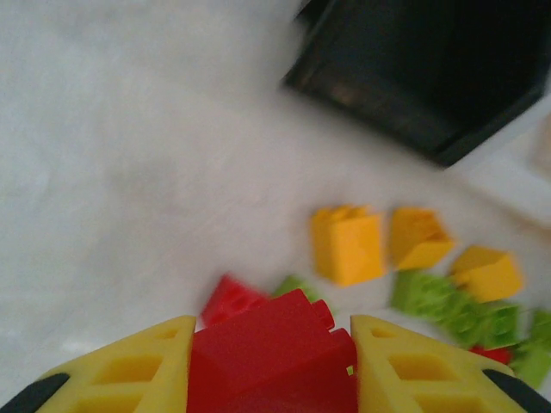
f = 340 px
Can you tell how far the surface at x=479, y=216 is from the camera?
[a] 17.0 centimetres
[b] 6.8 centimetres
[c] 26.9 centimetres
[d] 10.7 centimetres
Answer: [c] 26.9 centimetres
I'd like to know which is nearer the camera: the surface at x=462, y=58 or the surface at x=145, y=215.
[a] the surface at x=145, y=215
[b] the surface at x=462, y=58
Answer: [a] the surface at x=145, y=215
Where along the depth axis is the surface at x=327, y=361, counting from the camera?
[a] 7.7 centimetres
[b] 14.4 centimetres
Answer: [a] 7.7 centimetres
